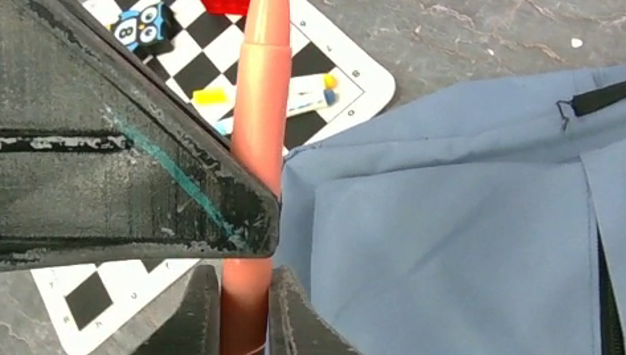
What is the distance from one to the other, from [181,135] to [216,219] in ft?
0.060

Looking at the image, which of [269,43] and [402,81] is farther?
[402,81]

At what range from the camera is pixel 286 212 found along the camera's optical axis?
1.148 feet

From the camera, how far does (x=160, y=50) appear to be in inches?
21.14

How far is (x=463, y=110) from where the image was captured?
0.357 m

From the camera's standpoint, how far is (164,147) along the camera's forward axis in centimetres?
11.1

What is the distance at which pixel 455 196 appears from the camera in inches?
11.52

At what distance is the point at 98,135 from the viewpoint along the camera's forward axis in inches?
4.26

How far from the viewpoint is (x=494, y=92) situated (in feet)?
1.186

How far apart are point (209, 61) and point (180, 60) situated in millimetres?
32

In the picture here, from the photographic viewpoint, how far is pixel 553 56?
421mm

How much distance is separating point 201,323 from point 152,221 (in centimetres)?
2.7

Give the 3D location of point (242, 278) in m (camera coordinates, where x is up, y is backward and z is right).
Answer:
(-0.022, -0.124, -0.016)

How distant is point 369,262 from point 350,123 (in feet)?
0.535

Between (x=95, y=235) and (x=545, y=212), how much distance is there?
0.684ft

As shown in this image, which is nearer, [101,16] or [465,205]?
[465,205]

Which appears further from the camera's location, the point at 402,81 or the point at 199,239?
the point at 402,81

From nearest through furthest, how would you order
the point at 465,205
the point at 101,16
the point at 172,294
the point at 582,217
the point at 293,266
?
1. the point at 582,217
2. the point at 465,205
3. the point at 293,266
4. the point at 172,294
5. the point at 101,16

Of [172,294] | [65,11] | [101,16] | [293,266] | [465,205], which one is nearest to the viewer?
[65,11]

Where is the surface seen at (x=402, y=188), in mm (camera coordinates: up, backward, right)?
(-6, -313, 47)

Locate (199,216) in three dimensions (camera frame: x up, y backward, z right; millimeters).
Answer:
(-8, -116, -24)

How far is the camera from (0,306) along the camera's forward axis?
1.558 ft

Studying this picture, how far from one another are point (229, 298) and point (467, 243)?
0.180 metres
